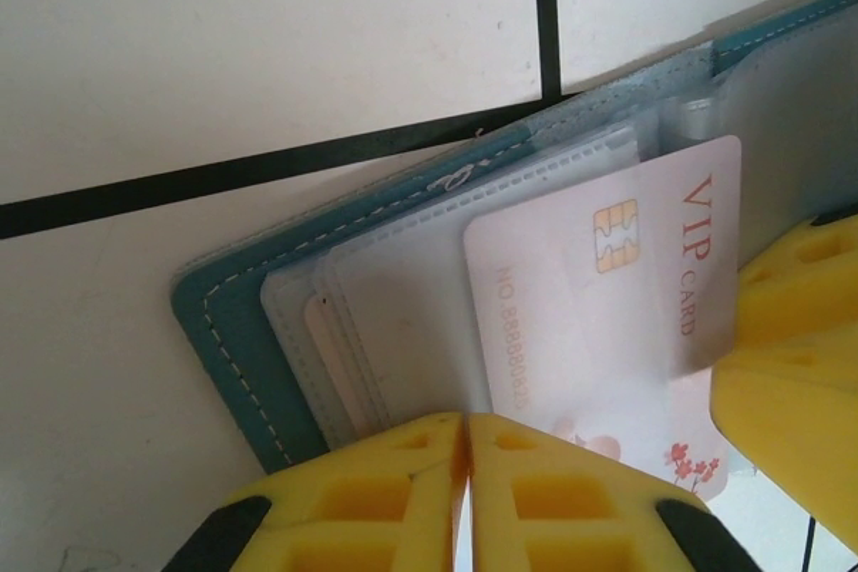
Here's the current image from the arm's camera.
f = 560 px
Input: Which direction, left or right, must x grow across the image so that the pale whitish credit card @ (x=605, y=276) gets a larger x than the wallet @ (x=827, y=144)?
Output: Left
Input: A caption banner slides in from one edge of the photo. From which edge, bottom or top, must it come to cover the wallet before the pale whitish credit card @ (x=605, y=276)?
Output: Top
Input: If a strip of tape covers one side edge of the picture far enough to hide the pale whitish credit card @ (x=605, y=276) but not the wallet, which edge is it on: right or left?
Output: Left
